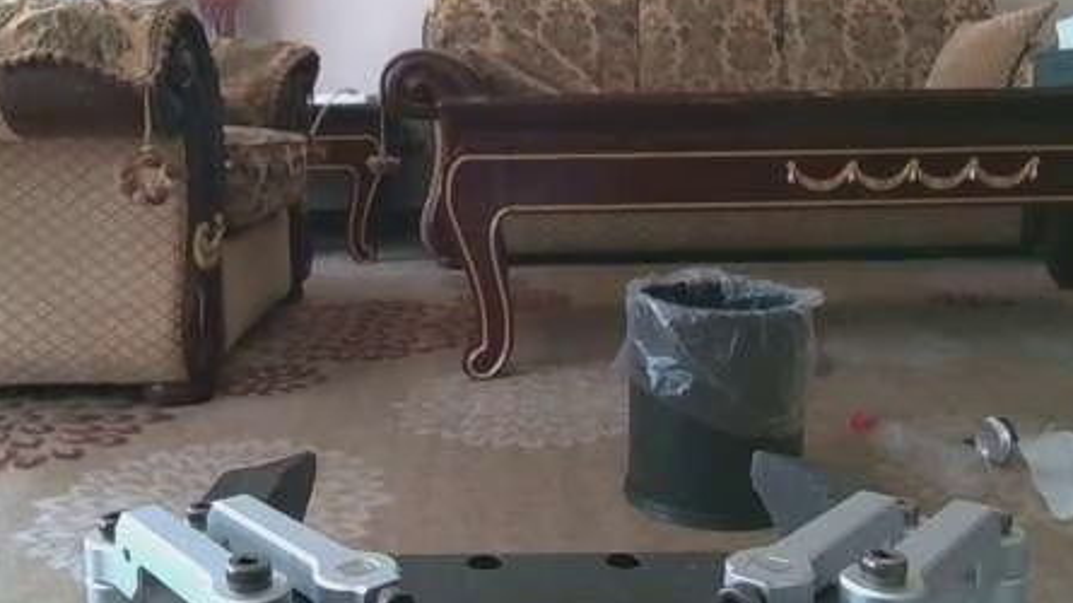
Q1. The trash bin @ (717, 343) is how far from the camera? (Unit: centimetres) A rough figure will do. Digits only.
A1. 107

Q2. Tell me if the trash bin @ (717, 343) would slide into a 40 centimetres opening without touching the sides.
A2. Yep

